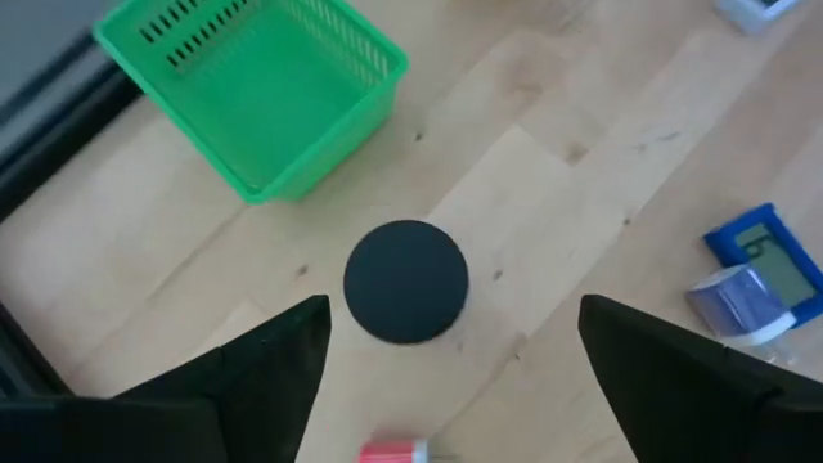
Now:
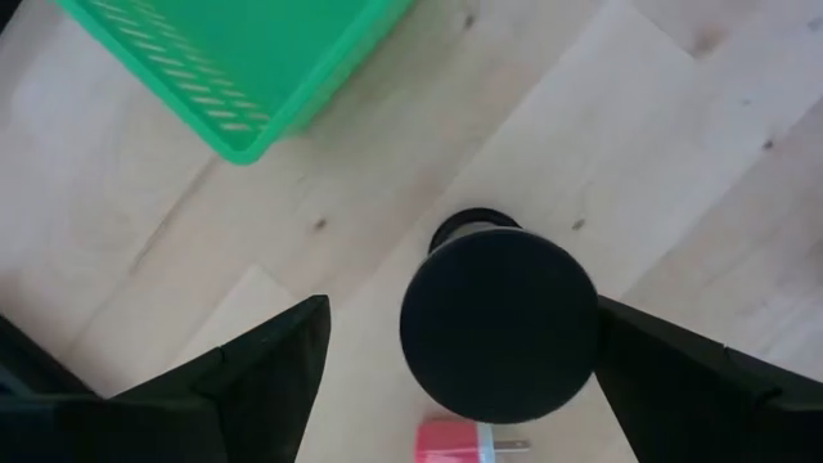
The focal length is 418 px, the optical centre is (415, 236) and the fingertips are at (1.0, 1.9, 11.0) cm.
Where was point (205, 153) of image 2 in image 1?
[224, 211]
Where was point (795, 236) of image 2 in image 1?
[657, 287]
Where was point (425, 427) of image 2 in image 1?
[371, 444]
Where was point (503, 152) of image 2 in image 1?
[441, 223]
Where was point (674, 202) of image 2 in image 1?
[566, 260]
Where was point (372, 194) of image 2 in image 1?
[343, 250]
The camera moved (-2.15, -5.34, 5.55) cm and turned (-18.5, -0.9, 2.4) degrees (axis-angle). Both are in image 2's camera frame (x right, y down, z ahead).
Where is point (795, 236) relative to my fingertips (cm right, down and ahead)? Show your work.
In image 1: (657, 287)
Lens distortion: small
With the camera's turn undone = (657, 287) rotated by (18.5, 0.9, -2.4) degrees = (669, 140)
Shift in x = 669 − 795 = -126 px
Pixels from centre = 669 − 415 = 254 px
Depth = (focal length × move right − pixels from centre × move ahead) ÷ shift = (418 × (-2.15) − 254 × 5.55) ÷ (-126) = (-898.7 − 1409.7) ÷ (-126) = -2308.4 ÷ (-126) = 18.3 cm
Right of the camera ≈ 16.9 cm
Down from the camera ≈ 0.0 cm
From the fingertips = (right, down, depth) − fingertips = (16.9, 0.0, 18.3) − (1.0, 1.9, 11.0) = (15.9, -1.9, 7.3) cm
Between the fingers? no
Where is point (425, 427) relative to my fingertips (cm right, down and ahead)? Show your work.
In image 1: (371, 444)
Lens distortion: small
With the camera's turn undone = (371, 444) rotated by (18.5, 0.9, -2.4) degrees = (387, 296)
Shift in y = 296 − 427 = -131 px
Pixels from centre = 296 − 236 = 60 px
Depth = (focal length × move down − pixels from centre × move ahead) ÷ shift = (418 × (-5.34) − 60 × 5.55) ÷ (-131) = (-2232.12 − 333) ÷ (-131) = -2565.12 ÷ (-131) = 19.6 cm
Right of the camera = (x − centre x) × depth ÷ focal length = (425 − 415) × 19.6 ÷ 418 = 0.5 cm
Down from the camera = (y − centre y) × depth ÷ focal length = (427 − 236) × 19.6 ÷ 418 = 9.0 cm
From the fingertips = (right, down, depth) − fingertips = (0.5, 9.0, 19.6) − (1.0, 1.9, 11.0) = (-0.5, 7.1, 8.6) cm
Between the fingers? no
